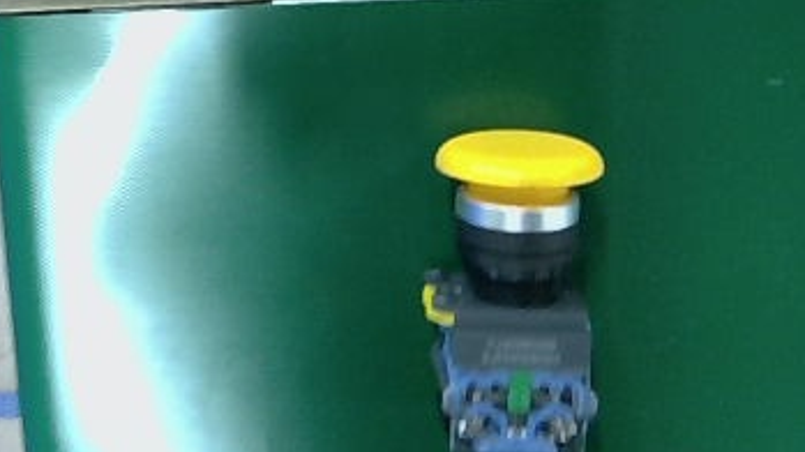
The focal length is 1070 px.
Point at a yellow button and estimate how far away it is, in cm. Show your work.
Location: (503, 164)
Edges: (437, 167), (603, 167)
Size in pixels = 603 - 437 = 166 px
Actual size ≈ 4.1 cm
Depth = focal length * actual size / size in pixels = 1070 * 4.1 / 166 = 26.4 cm
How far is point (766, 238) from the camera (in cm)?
27.6
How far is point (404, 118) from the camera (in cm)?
27.8
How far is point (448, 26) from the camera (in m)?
0.27
